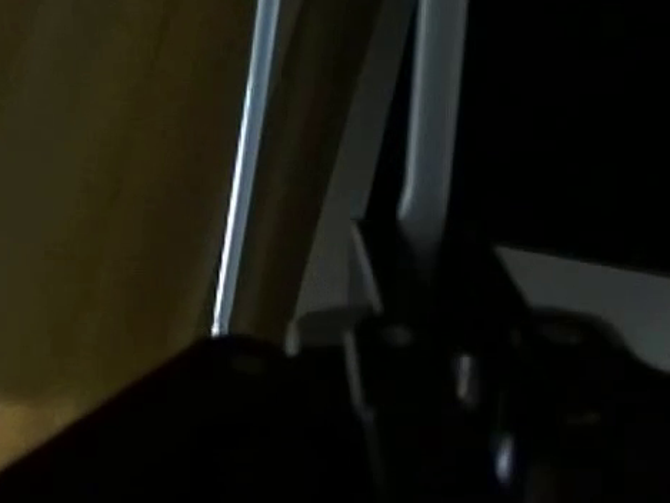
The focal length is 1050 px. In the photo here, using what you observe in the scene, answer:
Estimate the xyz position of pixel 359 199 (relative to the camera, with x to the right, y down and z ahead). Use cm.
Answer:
(3.7, -8.7, 172.7)

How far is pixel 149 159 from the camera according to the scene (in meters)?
1.43

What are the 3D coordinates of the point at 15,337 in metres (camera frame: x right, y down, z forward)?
(-0.395, 0.107, 1.269)

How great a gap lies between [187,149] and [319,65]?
0.33 m

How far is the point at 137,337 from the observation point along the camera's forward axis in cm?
141.5

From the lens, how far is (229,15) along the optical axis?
4.806ft

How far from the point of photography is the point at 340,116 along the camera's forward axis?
173.0cm

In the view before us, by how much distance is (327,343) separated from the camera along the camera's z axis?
135 mm

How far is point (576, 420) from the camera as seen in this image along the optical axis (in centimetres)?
10.8

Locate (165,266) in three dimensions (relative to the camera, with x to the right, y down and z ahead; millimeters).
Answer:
(-234, 20, 1422)

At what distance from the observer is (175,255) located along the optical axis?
4.672 ft

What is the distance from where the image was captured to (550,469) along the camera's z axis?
0.11m

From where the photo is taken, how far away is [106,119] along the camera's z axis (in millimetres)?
1386
